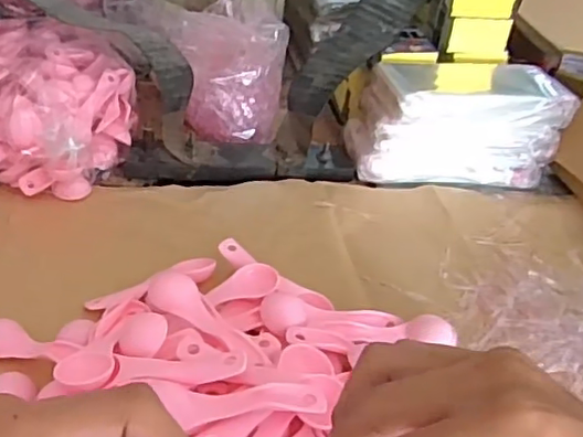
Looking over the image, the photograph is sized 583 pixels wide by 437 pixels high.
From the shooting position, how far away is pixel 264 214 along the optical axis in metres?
0.625

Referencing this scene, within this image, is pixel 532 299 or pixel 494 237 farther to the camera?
pixel 494 237

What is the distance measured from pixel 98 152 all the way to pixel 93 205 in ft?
0.174

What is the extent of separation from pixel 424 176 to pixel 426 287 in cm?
17.7

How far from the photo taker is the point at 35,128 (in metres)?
0.547

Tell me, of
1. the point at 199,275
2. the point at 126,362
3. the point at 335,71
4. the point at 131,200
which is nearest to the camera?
the point at 126,362

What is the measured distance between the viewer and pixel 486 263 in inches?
24.22

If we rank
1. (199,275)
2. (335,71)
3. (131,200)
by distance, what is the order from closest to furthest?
(199,275) < (131,200) < (335,71)

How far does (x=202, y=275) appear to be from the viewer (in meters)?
0.531

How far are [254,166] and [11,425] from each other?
0.504 metres

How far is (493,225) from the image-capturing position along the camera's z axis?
2.176 feet

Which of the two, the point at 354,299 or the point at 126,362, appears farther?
the point at 354,299

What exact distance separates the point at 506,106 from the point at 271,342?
15.17 inches

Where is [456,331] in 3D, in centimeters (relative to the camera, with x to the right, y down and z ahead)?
(12.2, 8.7, 51.8)

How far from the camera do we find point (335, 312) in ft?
1.701

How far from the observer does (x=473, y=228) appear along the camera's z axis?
0.652 metres

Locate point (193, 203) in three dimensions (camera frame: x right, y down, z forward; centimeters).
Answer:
(-9.8, -1.4, 62.8)

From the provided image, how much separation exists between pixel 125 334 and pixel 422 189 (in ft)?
1.239

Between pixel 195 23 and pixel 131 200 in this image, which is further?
pixel 195 23

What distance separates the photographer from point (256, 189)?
0.657 m

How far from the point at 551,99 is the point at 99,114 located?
44.9 cm

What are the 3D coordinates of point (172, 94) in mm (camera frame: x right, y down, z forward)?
(-122, -125, 646)

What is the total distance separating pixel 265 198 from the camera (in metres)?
0.645
